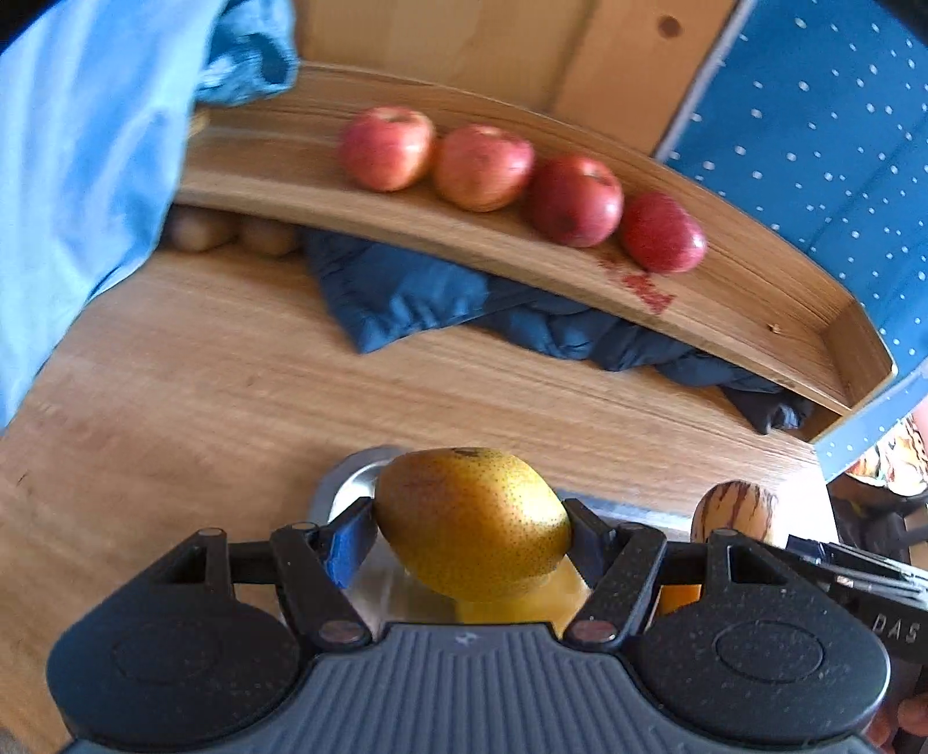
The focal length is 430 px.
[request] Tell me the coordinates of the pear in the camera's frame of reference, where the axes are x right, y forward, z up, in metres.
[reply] (0.002, 0.114, -0.033)
